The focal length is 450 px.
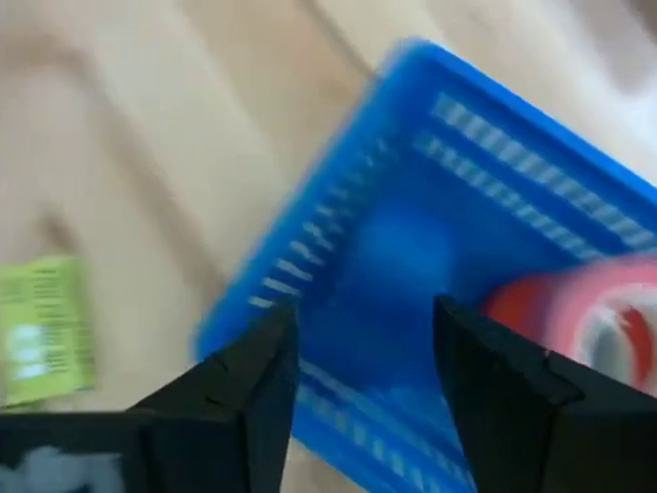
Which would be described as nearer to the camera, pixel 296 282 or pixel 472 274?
pixel 296 282

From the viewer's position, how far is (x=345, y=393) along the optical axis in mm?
167

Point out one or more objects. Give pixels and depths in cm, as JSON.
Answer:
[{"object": "pink roll", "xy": [643, 322], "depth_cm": 14.0}]

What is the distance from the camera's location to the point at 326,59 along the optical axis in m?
0.193

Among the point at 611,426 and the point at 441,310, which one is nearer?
the point at 611,426

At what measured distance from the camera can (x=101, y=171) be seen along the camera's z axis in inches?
7.41

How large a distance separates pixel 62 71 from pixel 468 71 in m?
0.171

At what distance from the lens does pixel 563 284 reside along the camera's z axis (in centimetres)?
13.6

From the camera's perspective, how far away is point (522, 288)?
0.527 ft

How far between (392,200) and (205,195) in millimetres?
78

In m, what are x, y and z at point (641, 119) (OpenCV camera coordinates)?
(0.136, -0.055, 0.189)

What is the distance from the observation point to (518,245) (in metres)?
0.179

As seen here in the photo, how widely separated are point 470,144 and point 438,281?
0.057m

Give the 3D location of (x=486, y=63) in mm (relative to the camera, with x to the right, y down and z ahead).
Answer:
(69, -80, 192)

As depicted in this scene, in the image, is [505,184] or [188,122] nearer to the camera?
[505,184]

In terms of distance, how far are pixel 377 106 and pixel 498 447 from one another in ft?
0.307

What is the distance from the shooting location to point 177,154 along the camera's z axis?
0.189 metres

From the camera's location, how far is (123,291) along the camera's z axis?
0.600 ft
